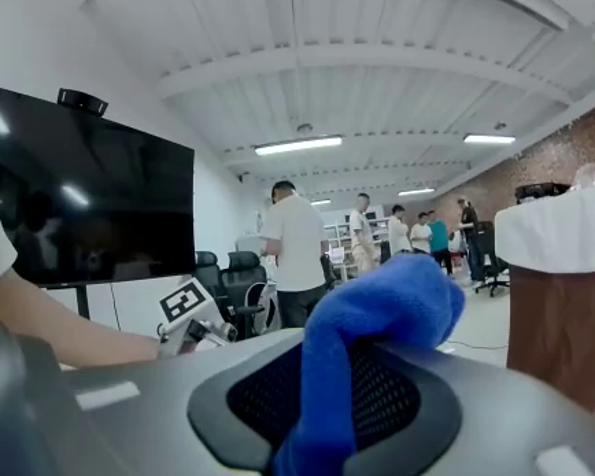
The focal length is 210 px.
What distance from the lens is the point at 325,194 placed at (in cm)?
487.5

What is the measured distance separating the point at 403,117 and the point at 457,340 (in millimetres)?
3161

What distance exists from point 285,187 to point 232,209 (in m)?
2.375

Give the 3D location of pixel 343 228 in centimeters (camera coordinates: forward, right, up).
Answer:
(486.8, 110.0, 23.1)

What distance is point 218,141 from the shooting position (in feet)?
10.040

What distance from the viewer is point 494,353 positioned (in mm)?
1146

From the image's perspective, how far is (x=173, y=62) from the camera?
150.2 cm

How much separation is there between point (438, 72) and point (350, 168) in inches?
113.53

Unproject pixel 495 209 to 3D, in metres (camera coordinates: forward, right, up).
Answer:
(3.487, 4.599, 0.648)

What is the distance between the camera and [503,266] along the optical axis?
7.000 feet

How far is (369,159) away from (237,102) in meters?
2.966

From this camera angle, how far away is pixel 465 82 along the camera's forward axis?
1.759 metres

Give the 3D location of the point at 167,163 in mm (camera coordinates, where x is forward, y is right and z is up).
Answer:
(996, -697, 381)

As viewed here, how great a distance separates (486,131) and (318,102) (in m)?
3.531

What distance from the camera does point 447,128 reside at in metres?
2.871

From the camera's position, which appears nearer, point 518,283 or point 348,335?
point 348,335

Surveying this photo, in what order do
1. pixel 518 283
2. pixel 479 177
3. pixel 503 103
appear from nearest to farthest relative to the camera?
1. pixel 518 283
2. pixel 503 103
3. pixel 479 177

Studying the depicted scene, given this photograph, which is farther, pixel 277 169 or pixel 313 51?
pixel 277 169

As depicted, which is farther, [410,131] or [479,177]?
[479,177]

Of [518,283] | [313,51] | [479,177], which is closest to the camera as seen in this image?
[518,283]

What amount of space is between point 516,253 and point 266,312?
1529 mm

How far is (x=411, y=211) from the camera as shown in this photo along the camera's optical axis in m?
4.829

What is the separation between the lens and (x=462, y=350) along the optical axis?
1.372 m
